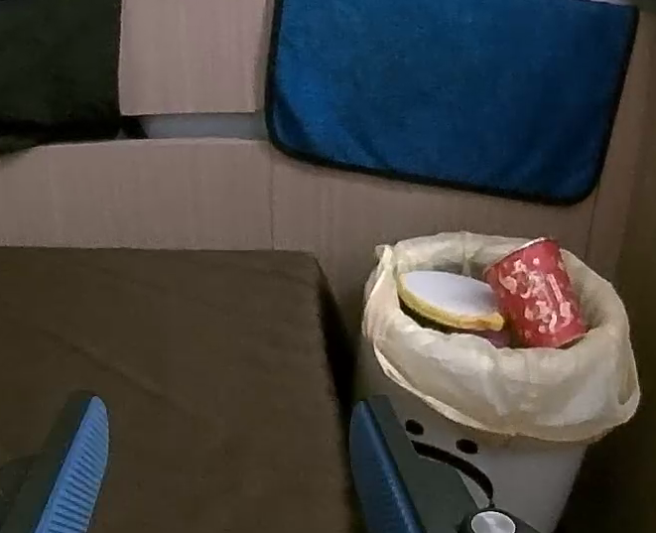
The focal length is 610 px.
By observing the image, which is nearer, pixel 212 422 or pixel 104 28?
pixel 212 422

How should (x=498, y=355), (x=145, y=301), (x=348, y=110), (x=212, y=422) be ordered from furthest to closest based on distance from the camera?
(x=348, y=110), (x=145, y=301), (x=498, y=355), (x=212, y=422)

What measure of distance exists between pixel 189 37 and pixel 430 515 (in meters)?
0.55

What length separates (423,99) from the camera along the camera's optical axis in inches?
22.80

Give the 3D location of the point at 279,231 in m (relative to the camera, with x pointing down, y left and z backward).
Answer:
(-0.036, 0.051, -0.638)

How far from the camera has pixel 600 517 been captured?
0.67m

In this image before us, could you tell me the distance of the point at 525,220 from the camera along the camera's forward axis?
64.4cm

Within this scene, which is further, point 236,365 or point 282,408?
point 236,365

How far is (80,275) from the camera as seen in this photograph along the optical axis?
561 millimetres

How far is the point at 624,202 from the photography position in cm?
64.2

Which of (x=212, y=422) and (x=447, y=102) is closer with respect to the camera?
(x=212, y=422)

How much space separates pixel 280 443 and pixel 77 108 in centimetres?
39.4

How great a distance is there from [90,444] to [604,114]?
2.049 feet

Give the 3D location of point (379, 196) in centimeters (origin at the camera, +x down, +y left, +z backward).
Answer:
(-7.2, -5.4, -62.7)

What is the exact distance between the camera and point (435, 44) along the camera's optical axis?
556 mm

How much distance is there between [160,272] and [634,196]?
1.718 ft

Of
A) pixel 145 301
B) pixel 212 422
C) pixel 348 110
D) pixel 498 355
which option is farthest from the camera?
pixel 348 110

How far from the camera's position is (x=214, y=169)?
1.990ft

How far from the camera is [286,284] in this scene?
56.8 centimetres

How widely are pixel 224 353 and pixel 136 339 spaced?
0.07 m

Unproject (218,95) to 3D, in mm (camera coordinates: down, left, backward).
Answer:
(-168, 104, -576)

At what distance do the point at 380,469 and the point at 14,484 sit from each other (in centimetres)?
5.8

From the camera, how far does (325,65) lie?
0.56 metres
